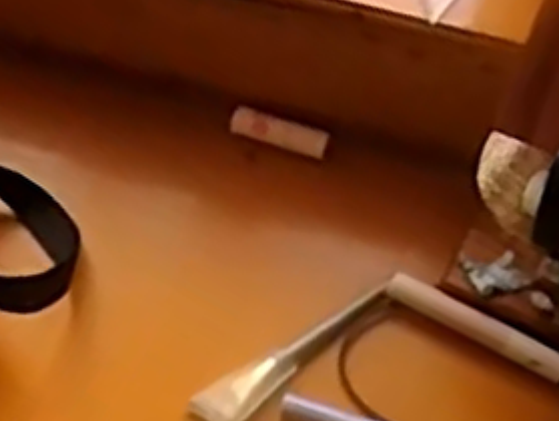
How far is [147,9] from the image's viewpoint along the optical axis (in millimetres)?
787

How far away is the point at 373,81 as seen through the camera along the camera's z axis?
0.746m

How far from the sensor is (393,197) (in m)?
0.779

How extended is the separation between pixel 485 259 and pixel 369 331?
83 millimetres

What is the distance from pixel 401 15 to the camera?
69.8 cm

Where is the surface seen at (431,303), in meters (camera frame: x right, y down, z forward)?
(0.092, 0.056, 0.729)

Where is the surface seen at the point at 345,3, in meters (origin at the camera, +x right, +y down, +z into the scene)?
(0.038, -0.119, 0.706)

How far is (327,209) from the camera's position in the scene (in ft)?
2.629

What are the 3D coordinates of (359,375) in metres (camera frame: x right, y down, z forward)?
(0.048, 0.099, 0.719)

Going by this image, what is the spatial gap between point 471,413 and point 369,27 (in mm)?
236

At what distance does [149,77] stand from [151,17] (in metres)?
0.046

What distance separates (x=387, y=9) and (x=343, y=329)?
7.53 inches

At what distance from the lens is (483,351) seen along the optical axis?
0.730 metres

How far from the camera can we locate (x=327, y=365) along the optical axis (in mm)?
722

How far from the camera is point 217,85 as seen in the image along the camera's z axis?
79.5 cm

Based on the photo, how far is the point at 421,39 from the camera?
0.706 meters
